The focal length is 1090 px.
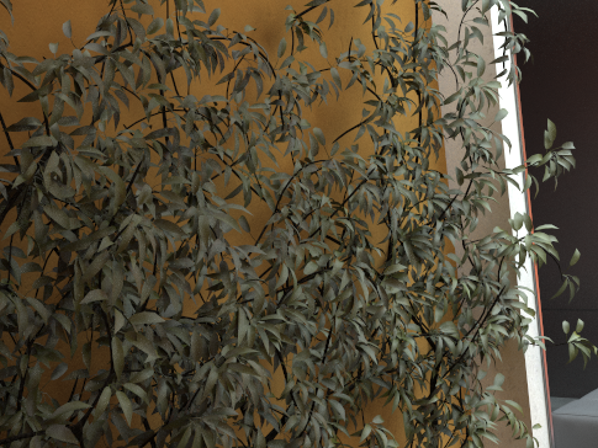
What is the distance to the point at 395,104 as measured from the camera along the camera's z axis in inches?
133

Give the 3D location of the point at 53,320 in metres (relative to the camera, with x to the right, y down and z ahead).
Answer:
(-0.52, 0.21, 2.35)

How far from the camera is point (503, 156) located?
3.91m

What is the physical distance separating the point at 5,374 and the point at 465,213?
5.61 feet

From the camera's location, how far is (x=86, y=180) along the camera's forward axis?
241 cm

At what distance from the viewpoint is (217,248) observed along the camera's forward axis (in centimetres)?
245

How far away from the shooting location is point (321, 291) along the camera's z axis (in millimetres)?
3263

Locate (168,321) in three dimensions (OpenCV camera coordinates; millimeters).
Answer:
(-300, 225, 2531)

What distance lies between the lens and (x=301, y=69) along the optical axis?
3.21 meters

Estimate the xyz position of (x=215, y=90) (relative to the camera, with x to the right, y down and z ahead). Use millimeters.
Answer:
(-242, -388, 3160)

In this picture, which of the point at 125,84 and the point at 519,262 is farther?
the point at 519,262

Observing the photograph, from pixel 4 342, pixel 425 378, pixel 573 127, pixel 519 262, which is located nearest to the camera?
pixel 4 342

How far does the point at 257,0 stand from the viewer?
131 inches

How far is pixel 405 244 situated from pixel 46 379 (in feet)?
4.03

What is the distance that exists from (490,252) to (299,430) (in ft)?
4.00

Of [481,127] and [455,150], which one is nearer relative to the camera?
[481,127]

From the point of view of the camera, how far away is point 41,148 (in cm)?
232

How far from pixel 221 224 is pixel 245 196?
303 mm

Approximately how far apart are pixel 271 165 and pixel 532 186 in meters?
4.40

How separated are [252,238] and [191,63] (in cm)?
68

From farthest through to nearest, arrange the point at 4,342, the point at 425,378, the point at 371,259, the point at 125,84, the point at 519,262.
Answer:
the point at 425,378 > the point at 519,262 > the point at 371,259 > the point at 125,84 > the point at 4,342

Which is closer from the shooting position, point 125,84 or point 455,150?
point 125,84

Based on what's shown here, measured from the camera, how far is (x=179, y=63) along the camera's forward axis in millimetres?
2651
